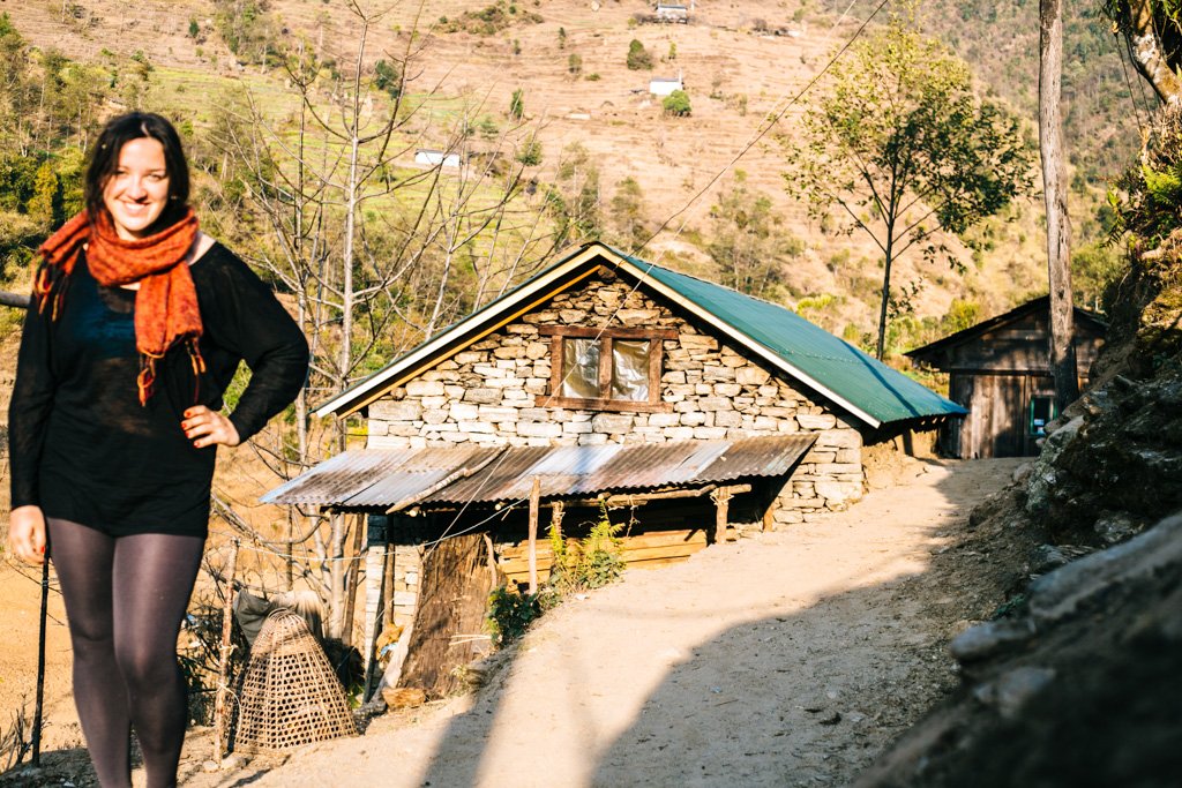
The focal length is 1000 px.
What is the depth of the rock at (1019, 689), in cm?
176.3
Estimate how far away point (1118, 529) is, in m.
6.844
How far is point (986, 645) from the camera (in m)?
2.273
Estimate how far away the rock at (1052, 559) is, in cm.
677.7
